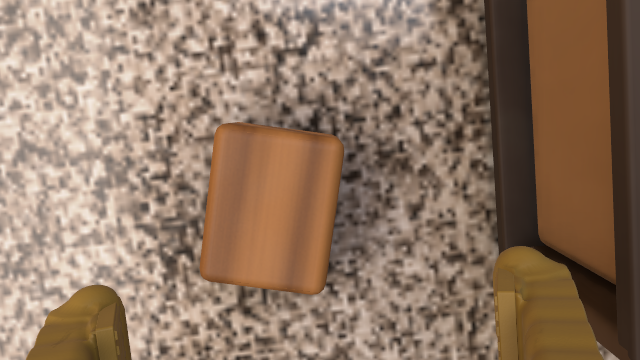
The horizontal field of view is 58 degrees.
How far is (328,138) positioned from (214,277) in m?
0.110

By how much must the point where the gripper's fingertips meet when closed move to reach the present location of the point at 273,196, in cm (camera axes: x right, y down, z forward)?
(-2.5, -4.3, 12.1)

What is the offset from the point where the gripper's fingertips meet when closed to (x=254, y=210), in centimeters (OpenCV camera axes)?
(-3.6, -3.5, 12.2)

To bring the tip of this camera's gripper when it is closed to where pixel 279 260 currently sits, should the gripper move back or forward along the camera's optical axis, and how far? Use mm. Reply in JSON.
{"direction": "forward", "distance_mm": 125}

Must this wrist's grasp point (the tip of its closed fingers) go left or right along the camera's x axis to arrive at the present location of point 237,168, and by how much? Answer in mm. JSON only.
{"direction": "left", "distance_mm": 46}

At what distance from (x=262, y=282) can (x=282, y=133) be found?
0.092m

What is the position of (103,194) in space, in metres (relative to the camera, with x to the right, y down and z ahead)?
(-0.153, 0.010, 0.408)

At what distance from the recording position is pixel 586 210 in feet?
1.019

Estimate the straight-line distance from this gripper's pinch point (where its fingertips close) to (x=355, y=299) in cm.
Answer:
19.5

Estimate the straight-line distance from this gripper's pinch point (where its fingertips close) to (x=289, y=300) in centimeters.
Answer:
19.4

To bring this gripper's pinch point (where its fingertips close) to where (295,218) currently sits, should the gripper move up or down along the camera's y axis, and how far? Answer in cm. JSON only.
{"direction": "up", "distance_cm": 3.0}

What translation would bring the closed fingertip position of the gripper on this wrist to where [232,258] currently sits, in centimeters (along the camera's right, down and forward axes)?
(-5.0, -0.5, 12.5)

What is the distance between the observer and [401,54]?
0.398 meters

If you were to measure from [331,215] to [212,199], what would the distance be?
73 mm

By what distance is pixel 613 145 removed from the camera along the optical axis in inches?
9.29

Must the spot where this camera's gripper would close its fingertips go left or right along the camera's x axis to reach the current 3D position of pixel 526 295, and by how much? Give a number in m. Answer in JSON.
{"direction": "right", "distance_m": 0.071}

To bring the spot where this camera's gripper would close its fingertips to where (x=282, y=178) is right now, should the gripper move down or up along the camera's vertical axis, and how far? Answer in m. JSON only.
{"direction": "up", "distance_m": 0.054}

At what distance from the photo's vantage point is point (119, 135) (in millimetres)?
403

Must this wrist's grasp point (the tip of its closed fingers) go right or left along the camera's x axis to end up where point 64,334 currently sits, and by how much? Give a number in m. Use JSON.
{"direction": "left", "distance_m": 0.081}

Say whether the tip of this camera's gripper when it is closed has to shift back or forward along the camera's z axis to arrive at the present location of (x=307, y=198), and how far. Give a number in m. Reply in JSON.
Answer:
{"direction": "forward", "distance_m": 0.121}
